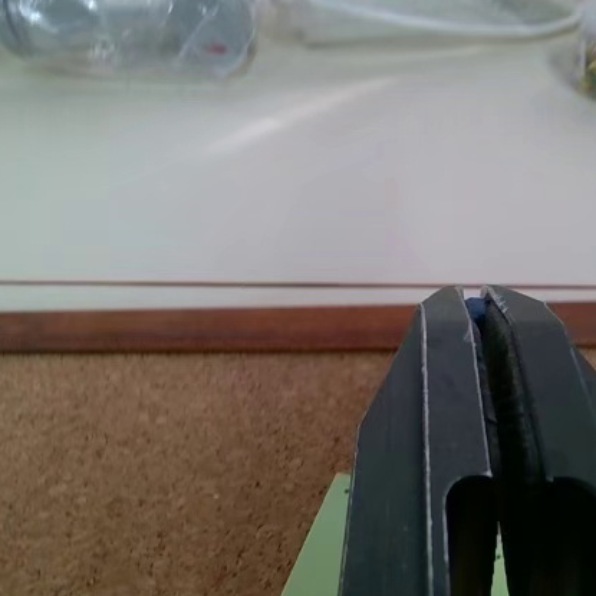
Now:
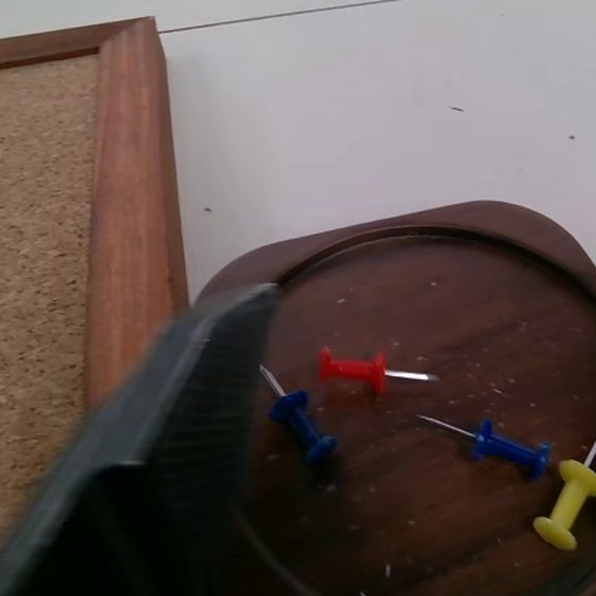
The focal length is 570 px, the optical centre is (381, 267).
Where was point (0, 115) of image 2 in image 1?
hidden
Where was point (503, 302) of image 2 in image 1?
out of view
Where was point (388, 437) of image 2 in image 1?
out of view
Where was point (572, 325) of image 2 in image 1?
out of view
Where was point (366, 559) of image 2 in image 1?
out of view
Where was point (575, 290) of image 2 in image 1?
out of view
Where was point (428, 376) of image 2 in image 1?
out of view
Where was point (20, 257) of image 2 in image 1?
out of view
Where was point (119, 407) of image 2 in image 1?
on the gripper
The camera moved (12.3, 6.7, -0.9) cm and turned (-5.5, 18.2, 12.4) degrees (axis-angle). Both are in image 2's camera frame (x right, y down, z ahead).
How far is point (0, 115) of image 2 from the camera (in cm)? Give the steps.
Match in image 1: hidden, so can't triangulate
Depth ≈ 17.4 cm
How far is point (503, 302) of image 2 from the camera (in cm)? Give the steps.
Match in image 1: out of view, so can't triangulate
Depth ≈ 13.4 cm
